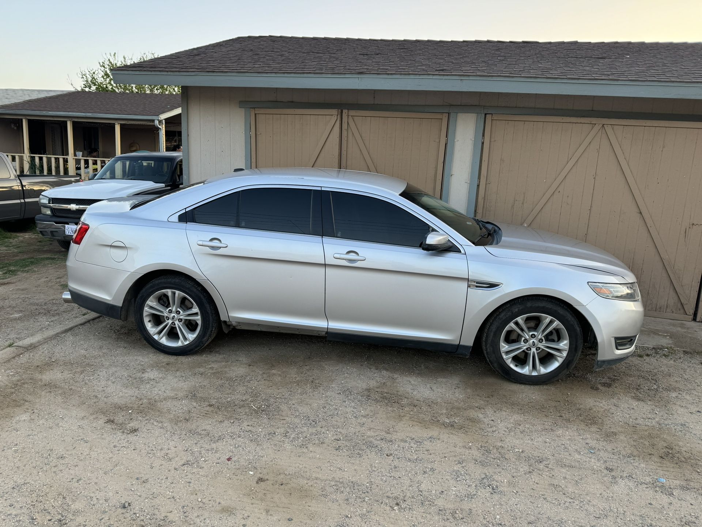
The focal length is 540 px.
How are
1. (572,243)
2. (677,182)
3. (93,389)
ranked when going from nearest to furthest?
(93,389) → (572,243) → (677,182)

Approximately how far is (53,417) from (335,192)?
9.11 ft

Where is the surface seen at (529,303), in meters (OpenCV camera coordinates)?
(1.48, 0.33, 4.50)

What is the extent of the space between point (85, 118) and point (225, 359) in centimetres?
1780

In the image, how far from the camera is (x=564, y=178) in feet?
22.6

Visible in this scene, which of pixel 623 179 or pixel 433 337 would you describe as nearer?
pixel 433 337

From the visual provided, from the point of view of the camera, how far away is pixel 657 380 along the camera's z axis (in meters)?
5.02

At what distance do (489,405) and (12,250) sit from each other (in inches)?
353

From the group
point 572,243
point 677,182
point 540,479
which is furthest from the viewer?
point 677,182

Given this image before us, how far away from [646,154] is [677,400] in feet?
10.9

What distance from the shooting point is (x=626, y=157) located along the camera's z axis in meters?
6.70

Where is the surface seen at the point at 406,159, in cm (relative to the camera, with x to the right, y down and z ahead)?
(74, -138, 723)

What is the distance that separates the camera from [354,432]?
151 inches

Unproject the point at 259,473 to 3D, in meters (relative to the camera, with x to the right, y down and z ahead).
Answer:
(-0.56, 1.29, 3.33)

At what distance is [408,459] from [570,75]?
4763mm

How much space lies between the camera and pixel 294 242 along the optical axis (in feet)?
15.3

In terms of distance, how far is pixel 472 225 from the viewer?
5.24 meters

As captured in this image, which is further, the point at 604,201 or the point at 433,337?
the point at 604,201

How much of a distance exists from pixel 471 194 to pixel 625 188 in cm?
186

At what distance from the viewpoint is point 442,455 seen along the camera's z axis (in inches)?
142

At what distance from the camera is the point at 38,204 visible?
11.2 metres

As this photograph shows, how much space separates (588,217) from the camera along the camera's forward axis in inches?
272

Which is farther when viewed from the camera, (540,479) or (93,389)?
(93,389)
